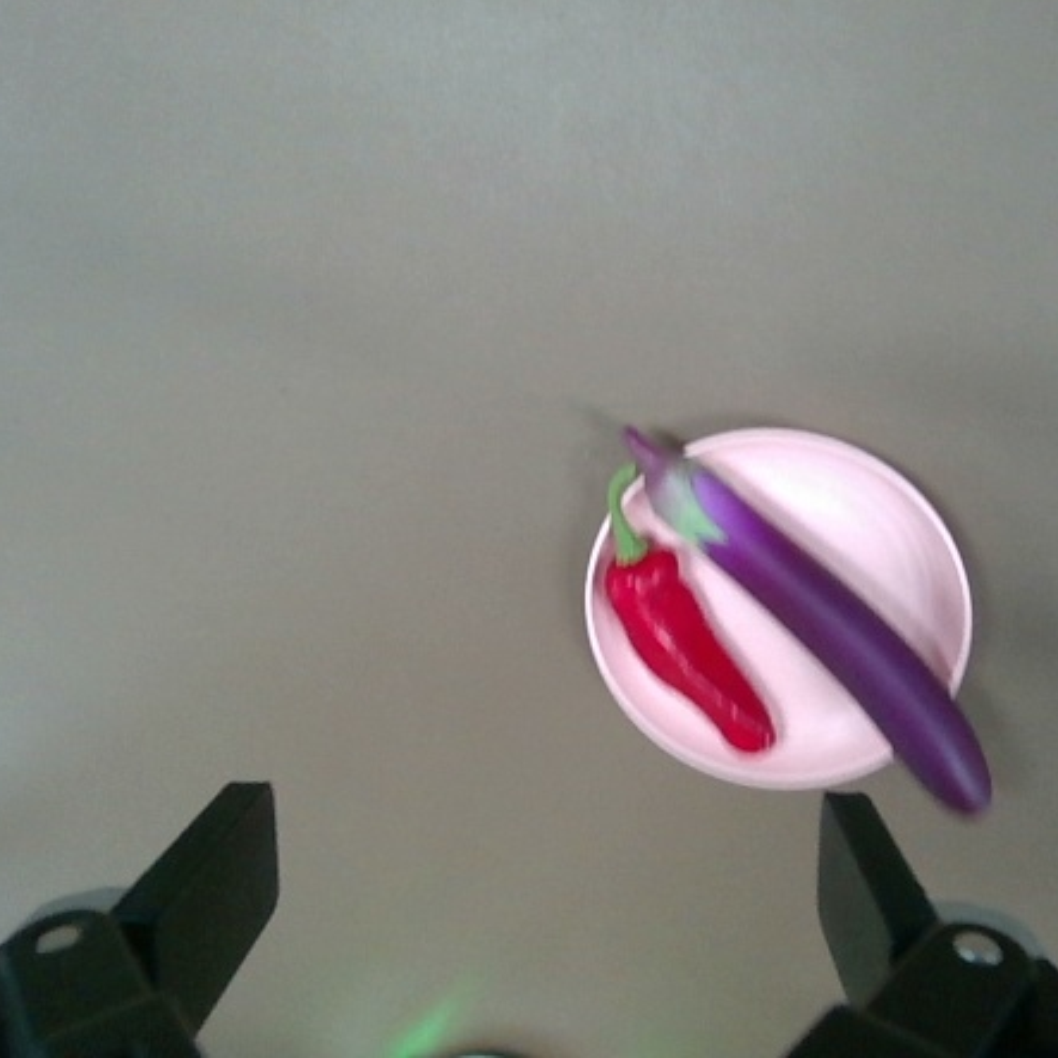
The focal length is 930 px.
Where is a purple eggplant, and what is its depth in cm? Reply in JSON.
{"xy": [825, 614], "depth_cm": 44.1}
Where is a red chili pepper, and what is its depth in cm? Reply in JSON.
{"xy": [660, 614], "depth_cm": 48.5}
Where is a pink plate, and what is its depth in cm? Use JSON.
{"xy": [820, 486], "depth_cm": 47.9}
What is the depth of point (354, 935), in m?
0.65
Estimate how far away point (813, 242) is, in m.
0.45
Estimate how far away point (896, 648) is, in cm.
44.0
